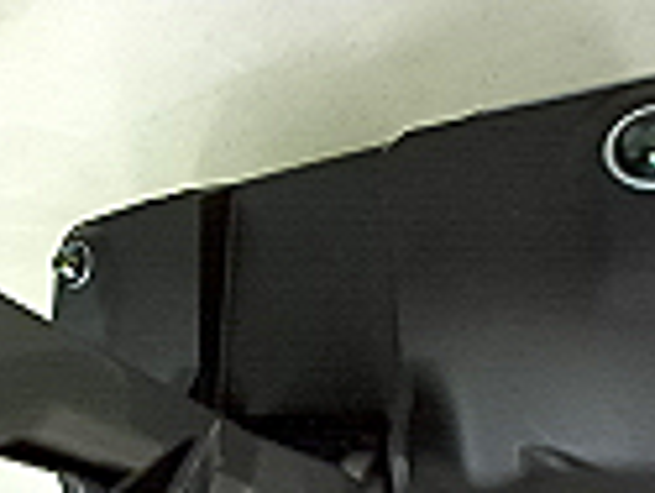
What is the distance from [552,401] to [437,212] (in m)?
0.147

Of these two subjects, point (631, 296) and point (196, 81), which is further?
point (196, 81)

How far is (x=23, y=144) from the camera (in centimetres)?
100.8

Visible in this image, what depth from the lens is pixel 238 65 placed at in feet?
2.569

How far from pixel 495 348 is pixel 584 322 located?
0.057 meters

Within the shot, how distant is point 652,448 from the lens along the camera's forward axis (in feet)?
0.991

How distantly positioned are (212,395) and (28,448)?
285 millimetres

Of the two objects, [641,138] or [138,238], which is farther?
[138,238]

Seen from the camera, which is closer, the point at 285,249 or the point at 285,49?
the point at 285,249

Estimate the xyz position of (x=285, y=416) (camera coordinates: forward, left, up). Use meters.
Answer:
(0.423, 0.038, -0.153)

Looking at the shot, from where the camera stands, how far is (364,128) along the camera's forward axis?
0.693 m

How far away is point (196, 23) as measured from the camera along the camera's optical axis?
0.824 m

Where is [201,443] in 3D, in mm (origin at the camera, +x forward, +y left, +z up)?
(128, 35, -54)

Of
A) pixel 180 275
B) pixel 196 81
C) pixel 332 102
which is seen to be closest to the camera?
pixel 180 275

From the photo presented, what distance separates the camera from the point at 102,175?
89.9cm

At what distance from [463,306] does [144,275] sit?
0.323 meters

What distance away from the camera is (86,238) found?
0.521 m

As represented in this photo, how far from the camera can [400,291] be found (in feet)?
1.175

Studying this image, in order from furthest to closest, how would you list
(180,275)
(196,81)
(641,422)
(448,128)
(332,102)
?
(196,81) > (332,102) > (180,275) > (448,128) > (641,422)

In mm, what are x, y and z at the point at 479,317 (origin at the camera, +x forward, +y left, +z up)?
(337, -105, -50)

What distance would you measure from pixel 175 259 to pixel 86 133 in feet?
2.003

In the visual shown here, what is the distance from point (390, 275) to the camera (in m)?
0.400

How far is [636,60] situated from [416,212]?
39.5 cm
